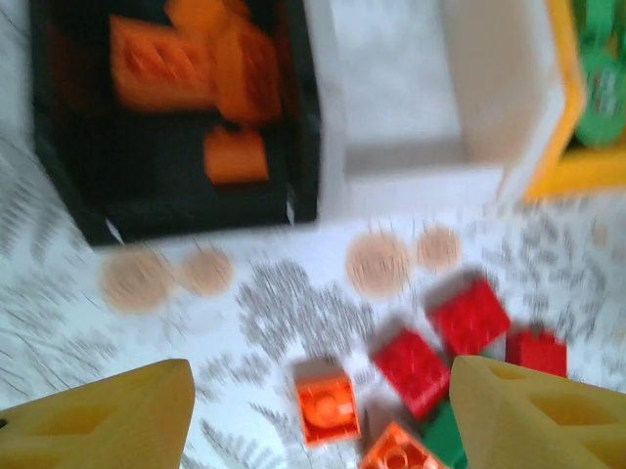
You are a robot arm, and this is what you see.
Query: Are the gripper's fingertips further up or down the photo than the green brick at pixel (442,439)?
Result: up
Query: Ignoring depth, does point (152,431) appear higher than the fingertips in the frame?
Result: no
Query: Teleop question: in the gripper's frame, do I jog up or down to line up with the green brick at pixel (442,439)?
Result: down
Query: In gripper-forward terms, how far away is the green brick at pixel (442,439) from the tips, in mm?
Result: 68 mm
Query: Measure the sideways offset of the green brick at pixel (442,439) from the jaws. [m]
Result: 0.067 m right
